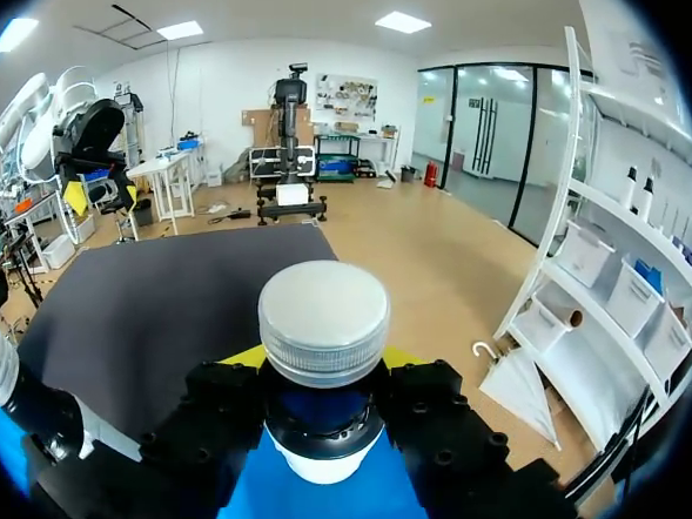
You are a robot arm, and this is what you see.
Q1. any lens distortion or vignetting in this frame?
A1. Yes, it has a wide fisheye look with curved lines and dark corners.

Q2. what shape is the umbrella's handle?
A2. It's curved like a hook.

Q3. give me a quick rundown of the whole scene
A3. A black gripper is holding a container with a white ribbed cap in the foreground, next to a dark tabletop. Behind it is a bright lab-like room with a tan floor, robotic equipment, work tables and glass doors. A white shelf with bins stands on the right, with a white umbrella near its base.

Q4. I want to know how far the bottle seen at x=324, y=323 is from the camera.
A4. Roughly 0.2 ft.

